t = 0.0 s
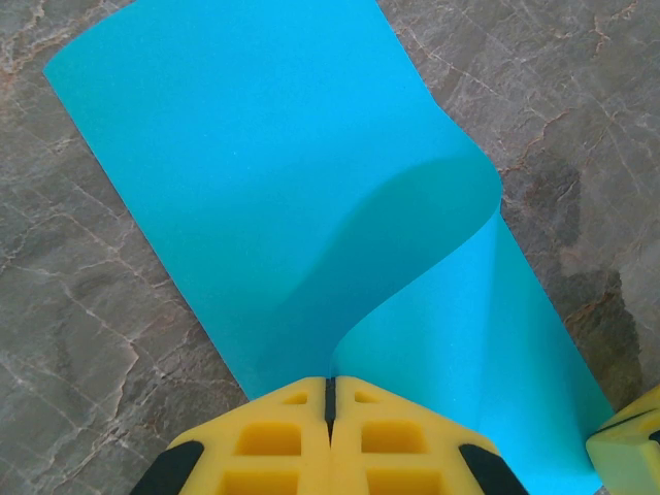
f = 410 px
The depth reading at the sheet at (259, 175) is 11.1cm.
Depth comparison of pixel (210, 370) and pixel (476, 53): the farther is pixel (476, 53).
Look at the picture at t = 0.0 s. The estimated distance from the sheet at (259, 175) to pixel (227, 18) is 4.6cm.
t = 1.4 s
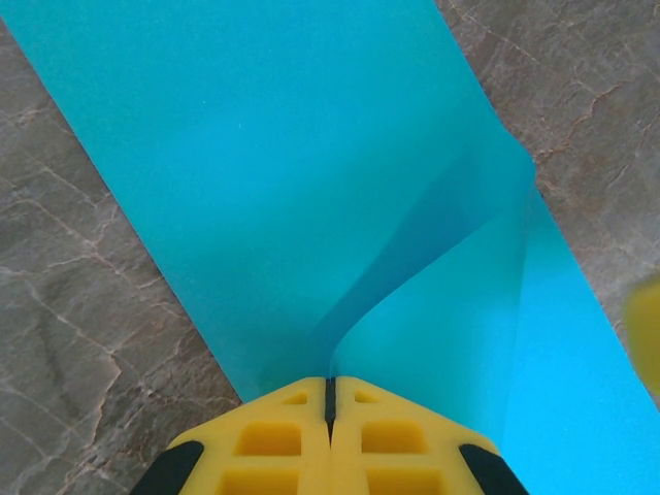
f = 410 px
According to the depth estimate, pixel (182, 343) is 9.0cm from the camera.
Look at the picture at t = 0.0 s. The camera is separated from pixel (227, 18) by 11.4cm.
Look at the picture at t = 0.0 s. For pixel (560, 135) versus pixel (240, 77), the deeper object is pixel (560, 135).
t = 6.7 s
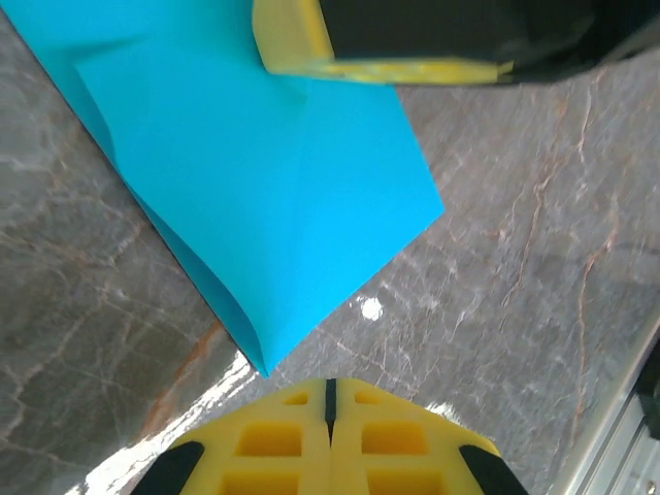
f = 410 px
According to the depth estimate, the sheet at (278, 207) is 12.0cm from the camera.
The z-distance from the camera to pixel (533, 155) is 19.3cm.
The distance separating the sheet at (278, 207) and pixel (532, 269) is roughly 13.9cm.
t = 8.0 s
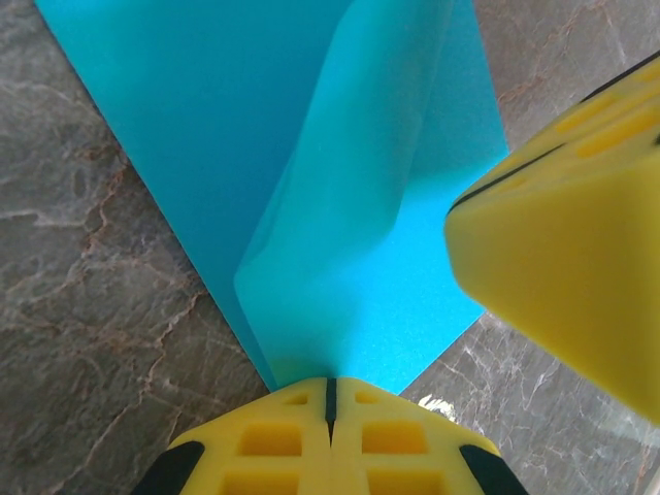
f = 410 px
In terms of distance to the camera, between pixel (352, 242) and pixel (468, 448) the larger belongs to pixel (352, 242).
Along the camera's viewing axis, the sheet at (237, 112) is 7.7cm out.
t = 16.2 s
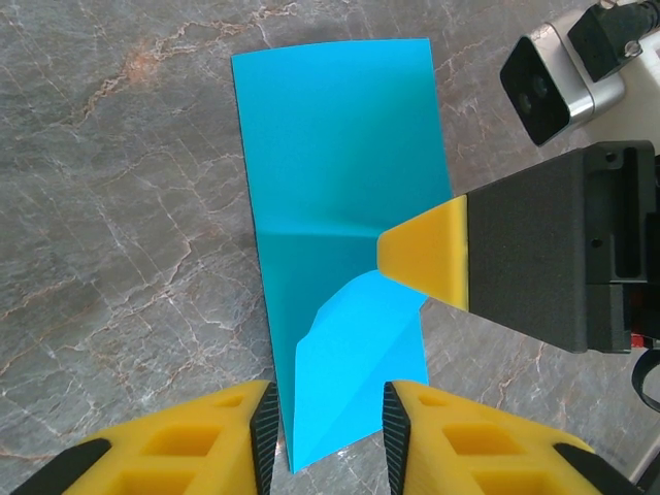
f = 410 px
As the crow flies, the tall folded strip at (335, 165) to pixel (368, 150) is 1.9cm.
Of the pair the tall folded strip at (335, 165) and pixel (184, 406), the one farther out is the tall folded strip at (335, 165).
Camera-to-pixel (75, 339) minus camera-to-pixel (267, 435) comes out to 5.9cm.
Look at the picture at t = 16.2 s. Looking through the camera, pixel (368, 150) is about 19.5cm away.
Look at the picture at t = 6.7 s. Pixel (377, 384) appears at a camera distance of 14.5cm.
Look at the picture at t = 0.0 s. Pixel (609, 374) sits 13.4cm from the camera.
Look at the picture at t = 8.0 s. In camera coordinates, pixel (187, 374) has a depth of 7.8cm.
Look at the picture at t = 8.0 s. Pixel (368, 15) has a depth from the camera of 8.9cm.
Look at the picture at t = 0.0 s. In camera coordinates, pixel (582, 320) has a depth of 13.3cm.
